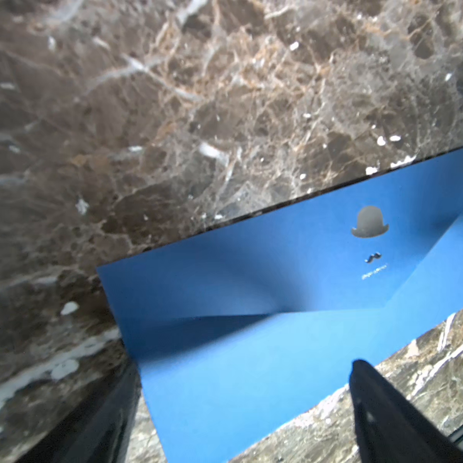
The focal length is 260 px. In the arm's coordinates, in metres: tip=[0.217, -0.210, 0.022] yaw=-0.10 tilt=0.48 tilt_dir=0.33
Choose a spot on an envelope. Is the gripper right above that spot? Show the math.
Envelope: pixel (274, 320)
Spot straight below the gripper: (222, 344)
Error right in the image ≈ 0.025 m
Error up in the image ≈ 0.003 m
Image right, in the arm's axes = (cos(yaw), sin(yaw)) = (cos(-0.10), sin(-0.10)) = (0.995, -0.100)
Image up, in the arm's axes = (-sin(yaw), cos(yaw)) = (0.100, 0.995)
Move = error right * image right + error up * image up = 0.025 * (0.995, -0.100) + 0.003 * (0.100, 0.995) = (0.025, 0.000) m
Goal = tip + move = (0.217, -0.210) + (0.025, 0.000) = (0.242, -0.210) m
Distance to move = sqrt(0.025^2 + 0.000^2) = 0.025 m
Lined up (within 0.02 m)? 0.025 >= 0.02, so no
